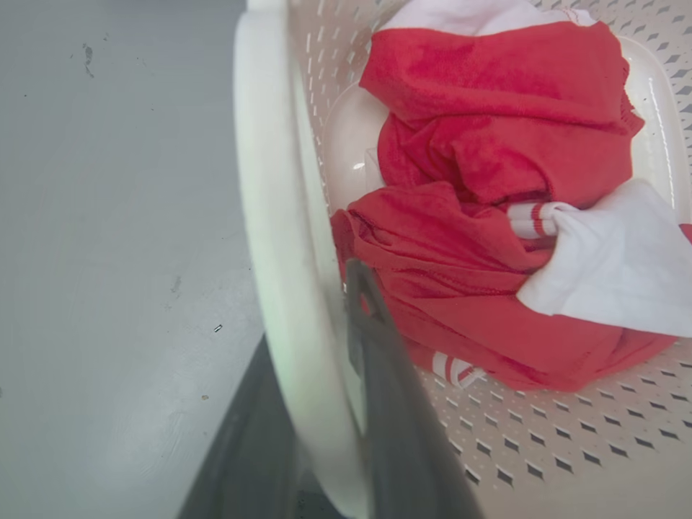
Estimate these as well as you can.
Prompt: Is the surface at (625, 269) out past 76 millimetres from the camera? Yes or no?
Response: yes

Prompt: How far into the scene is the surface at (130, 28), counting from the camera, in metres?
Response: about 0.415 metres

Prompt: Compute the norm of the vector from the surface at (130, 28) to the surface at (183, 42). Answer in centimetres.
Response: about 6.9 centimetres

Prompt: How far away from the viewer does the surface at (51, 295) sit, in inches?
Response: about 16.0 inches

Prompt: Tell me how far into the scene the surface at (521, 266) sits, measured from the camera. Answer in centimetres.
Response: about 18.4 centimetres

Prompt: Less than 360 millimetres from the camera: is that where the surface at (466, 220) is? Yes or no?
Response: yes

